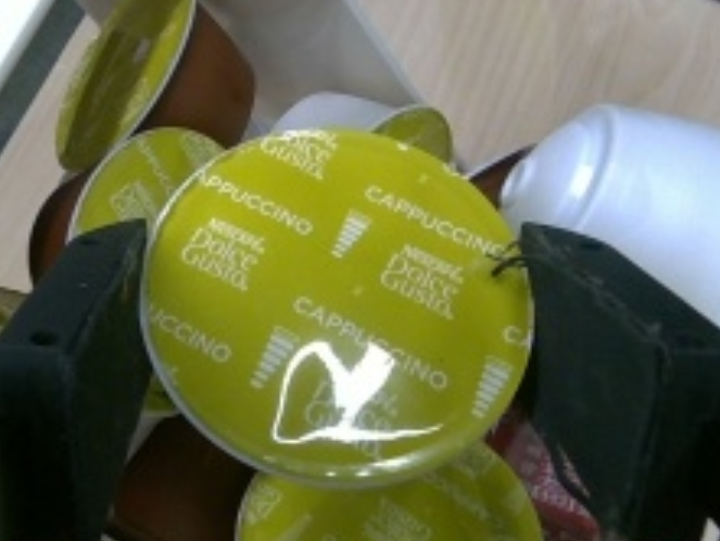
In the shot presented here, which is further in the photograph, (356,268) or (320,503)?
(320,503)

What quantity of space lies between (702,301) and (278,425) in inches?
2.65

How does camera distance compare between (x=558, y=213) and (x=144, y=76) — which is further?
(x=144, y=76)

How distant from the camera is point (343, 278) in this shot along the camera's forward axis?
0.096 meters

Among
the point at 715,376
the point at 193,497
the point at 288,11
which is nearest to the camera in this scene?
the point at 715,376

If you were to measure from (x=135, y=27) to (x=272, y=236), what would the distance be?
9.5 cm

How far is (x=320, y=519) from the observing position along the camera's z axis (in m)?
0.128

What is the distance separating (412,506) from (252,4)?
0.377 ft

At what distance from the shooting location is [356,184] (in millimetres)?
101

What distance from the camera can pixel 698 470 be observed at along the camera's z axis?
7.8cm

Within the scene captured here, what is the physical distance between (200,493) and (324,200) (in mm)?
73

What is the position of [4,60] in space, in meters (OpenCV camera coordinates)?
(-0.053, -0.031, 0.098)

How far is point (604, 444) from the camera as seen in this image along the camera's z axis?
0.084 meters

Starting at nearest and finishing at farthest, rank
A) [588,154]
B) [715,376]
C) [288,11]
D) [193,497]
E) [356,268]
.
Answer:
[715,376]
[356,268]
[588,154]
[193,497]
[288,11]

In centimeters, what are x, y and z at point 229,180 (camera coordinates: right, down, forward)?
(-1.9, -1.3, 10.0)

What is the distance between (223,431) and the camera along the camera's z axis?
9.0 cm

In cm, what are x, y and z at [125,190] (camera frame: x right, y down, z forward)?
(-4.4, -1.5, 12.7)

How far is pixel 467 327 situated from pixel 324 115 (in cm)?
8.7

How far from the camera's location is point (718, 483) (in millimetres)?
78

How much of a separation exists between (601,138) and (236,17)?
0.093 m

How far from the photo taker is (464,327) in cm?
9.6

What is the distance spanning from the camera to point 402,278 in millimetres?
97

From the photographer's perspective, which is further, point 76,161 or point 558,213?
point 76,161
